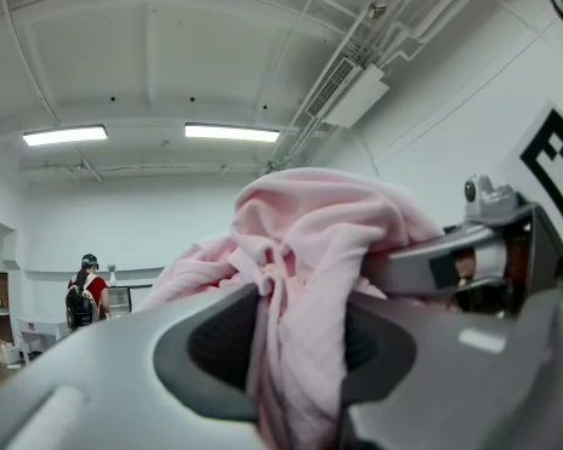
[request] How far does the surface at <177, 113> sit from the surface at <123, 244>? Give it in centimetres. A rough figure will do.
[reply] 211 centimetres
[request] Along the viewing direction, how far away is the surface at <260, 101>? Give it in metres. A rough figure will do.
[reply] 2.07 metres
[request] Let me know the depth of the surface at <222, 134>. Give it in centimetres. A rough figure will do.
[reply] 188 centimetres
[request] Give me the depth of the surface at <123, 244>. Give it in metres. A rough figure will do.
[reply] 2.30 metres
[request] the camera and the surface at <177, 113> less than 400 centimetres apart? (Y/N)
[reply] Y
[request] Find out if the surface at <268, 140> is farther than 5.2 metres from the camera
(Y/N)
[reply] N
